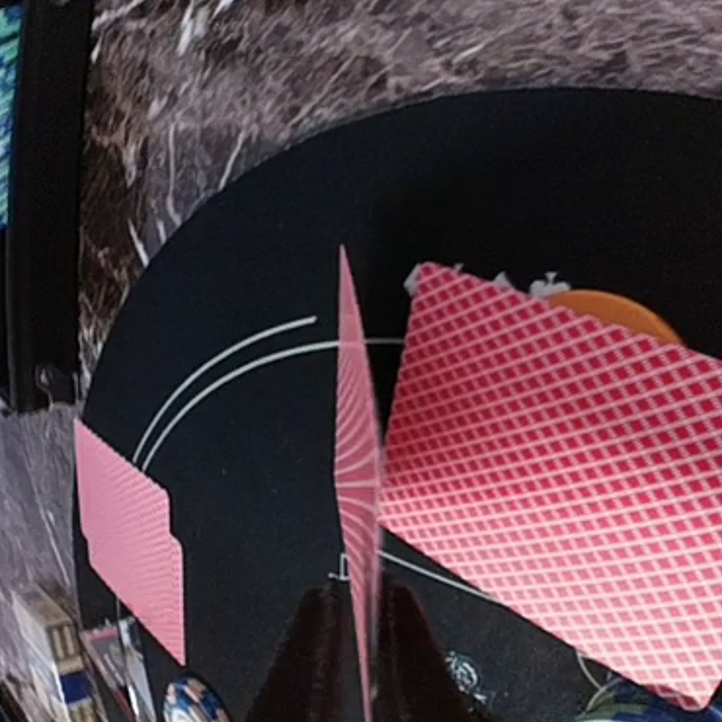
> Sideways and up-down adjustment to point the claw at the dealt card? Answer in centimeters. Round it. Digits only. Positive means right and down.
(4, -1)
> How far ahead of your fingertips is the dealt card, counting only the way the gripper faces? Answer in centimeters. Round it. Digits only.
2
